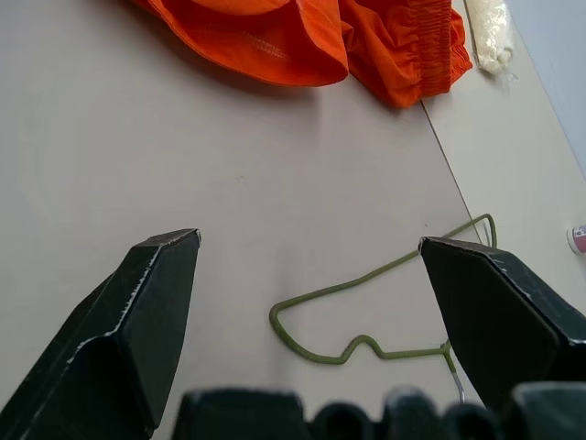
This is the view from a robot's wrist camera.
Depth of point column 457, row 168 minus depth of point column 312, row 91? Roughly is fine.
approximately 8 cm
Depth-wise, point column 232, row 137 or point column 396, row 92: which comes first?
point column 232, row 137
I'd like the distance from the camera to point column 368, row 104. Roughly is fine.
approximately 32 cm
Length of the straight line joining point column 368, row 104 and point column 501, row 291? Roughly is fine.
approximately 28 cm
camera to point column 295, row 219 distance pls
Roughly is fine.
approximately 23 cm
What's the camera depth reading for point column 501, row 291? Roughly is fine.
approximately 7 cm
